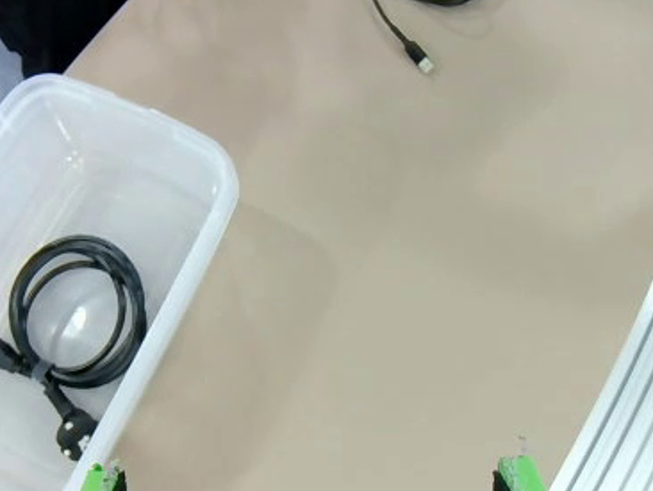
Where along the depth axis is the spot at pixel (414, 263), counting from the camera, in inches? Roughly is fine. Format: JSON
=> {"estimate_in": 22}
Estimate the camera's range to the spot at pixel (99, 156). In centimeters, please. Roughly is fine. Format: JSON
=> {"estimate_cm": 56}
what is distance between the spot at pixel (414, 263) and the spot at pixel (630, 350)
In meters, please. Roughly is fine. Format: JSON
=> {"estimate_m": 0.33}
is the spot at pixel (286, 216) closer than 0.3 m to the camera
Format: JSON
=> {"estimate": false}
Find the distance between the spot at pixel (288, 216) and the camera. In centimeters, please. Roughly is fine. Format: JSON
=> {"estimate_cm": 57}
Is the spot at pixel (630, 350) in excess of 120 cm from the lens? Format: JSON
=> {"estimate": false}
